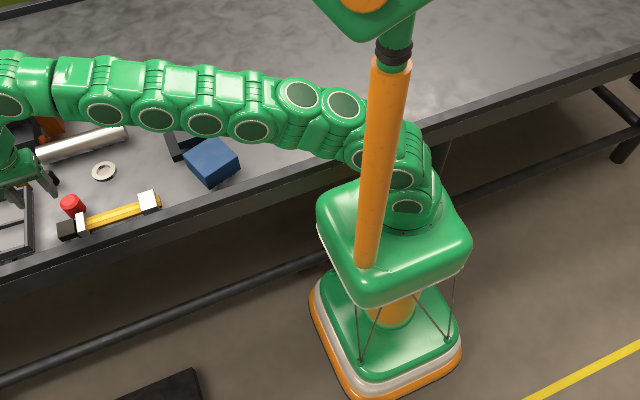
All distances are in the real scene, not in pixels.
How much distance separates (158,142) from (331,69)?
549 mm

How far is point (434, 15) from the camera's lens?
1538 millimetres

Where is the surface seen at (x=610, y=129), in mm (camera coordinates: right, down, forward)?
(1481, -359, 2366)

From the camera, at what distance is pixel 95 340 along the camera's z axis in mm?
1573

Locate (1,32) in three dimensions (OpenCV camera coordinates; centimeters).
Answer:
(-105.1, -55.3, 153.1)

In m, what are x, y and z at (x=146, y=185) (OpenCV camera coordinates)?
(-0.440, -0.037, 1.178)

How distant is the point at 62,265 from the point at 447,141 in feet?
3.580

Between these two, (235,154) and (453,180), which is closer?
(235,154)

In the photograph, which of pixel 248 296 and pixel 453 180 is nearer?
pixel 248 296

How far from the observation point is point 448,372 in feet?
5.340

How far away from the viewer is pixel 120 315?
1873 millimetres

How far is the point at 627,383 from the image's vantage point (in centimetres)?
169.5

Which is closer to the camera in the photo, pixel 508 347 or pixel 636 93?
pixel 508 347

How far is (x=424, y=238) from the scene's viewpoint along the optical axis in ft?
3.469

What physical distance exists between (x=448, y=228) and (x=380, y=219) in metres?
0.289

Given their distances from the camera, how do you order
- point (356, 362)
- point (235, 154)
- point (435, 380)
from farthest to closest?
point (435, 380) → point (356, 362) → point (235, 154)

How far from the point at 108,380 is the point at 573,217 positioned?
6.724ft

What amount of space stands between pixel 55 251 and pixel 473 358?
1.456 m

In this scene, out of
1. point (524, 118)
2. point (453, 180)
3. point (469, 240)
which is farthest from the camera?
point (524, 118)

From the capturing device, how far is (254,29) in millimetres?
1515

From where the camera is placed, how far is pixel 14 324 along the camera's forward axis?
1.860m

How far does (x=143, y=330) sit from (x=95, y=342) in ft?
0.512

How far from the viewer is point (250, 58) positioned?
1.437 meters
